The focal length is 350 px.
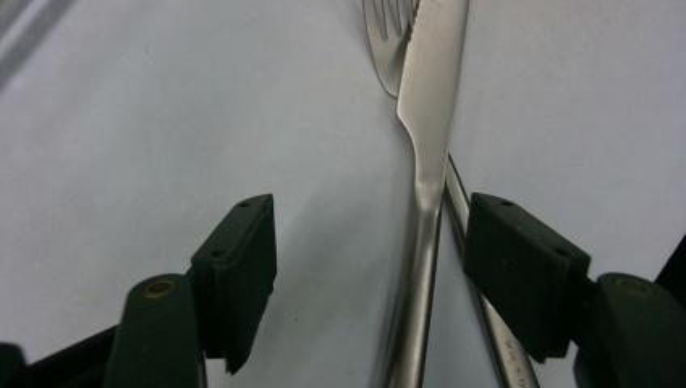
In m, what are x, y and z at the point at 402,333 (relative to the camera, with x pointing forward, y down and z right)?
(0.127, 0.051, 0.022)

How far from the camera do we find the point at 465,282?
0.131m

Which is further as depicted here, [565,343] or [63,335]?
[63,335]

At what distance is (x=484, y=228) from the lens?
0.290ft

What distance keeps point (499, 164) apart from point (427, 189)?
0.031 metres

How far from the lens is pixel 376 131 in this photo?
132mm

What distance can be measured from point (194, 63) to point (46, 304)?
0.333 ft

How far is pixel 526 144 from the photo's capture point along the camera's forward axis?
5.32 inches

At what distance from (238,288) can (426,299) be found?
8.1 centimetres

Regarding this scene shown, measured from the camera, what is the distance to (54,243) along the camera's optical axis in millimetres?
124

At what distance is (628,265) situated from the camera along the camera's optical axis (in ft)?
0.443

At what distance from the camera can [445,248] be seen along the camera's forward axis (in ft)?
0.427

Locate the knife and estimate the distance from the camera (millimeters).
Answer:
(424, 162), 130 millimeters

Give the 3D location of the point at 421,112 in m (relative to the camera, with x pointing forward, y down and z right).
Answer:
(0.131, -0.030, 0.030)

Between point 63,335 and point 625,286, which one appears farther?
point 63,335

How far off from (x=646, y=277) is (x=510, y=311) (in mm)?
97

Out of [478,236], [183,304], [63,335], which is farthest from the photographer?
[63,335]

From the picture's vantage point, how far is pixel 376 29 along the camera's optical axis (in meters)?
0.134

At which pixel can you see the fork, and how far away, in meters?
(384, 33), 0.134 meters
